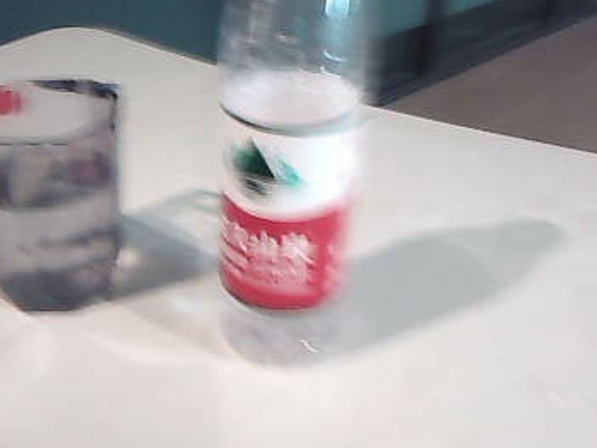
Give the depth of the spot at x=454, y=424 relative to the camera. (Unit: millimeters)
About 350 millimeters.
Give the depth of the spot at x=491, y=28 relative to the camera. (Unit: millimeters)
About 3131 millimeters.
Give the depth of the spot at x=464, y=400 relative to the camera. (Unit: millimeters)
About 363 millimeters.
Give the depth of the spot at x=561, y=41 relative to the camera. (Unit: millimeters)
About 3413 millimeters.
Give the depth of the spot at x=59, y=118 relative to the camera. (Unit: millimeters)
About 394 millimeters.
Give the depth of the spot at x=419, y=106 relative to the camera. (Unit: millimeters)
About 2745 millimeters.
